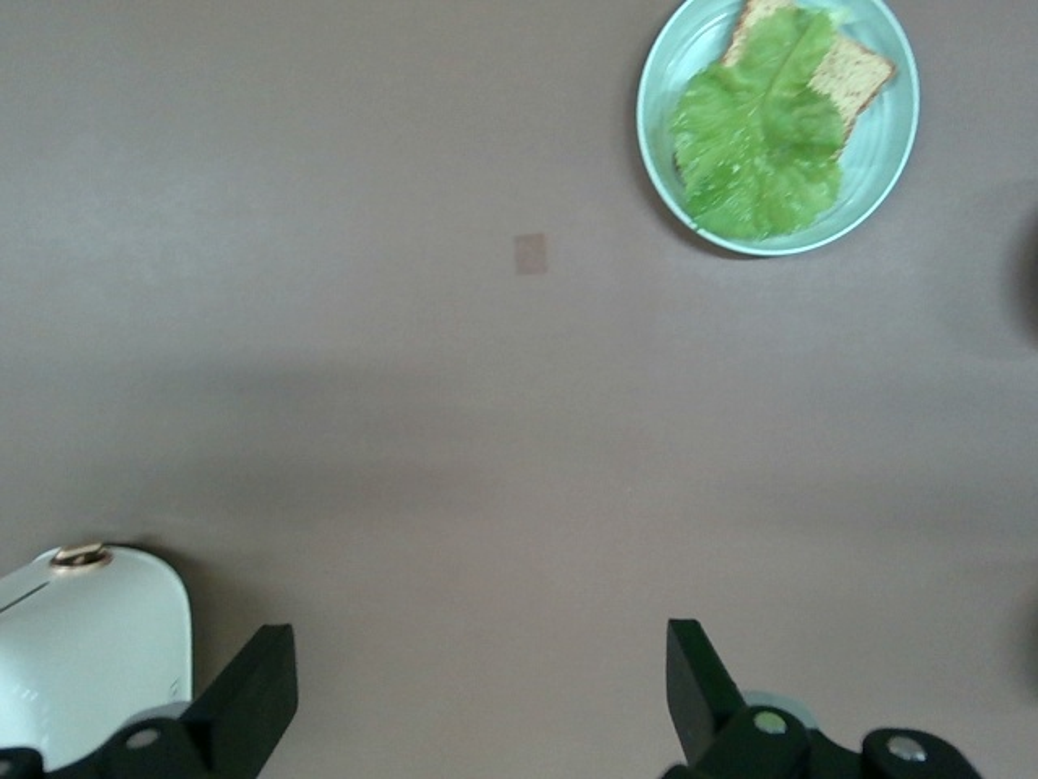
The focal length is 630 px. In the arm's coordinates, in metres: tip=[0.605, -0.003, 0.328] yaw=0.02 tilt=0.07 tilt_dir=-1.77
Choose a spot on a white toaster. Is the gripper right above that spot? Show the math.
White toaster: pixel (94, 615)
Spot straight below the gripper: (517, 407)
Gap right in the picture ~ -0.292 m
Gap up in the picture ~ -0.122 m
Picture right, in the arm's axes = (cos(yaw), sin(yaw)) = (cos(0.02), sin(0.02)) = (1.000, 0.020)
Picture up, in the arm's axes = (-sin(yaw), cos(yaw)) = (-0.020, 1.000)
Move = gap right * picture right + gap up * picture up = -0.292 * (1.000, 0.020) + (-0.122) * (-0.020, 1.000) = (-0.290, -0.128) m
New position = tip + move = (0.605, -0.003) + (-0.290, -0.128) = (0.315, -0.131) m
Length of the move = sqrt((-0.290)**2 + (-0.128)**2) = 0.317 m
Lined up (within 0.02 m)? 0.317 >= 0.02, so no
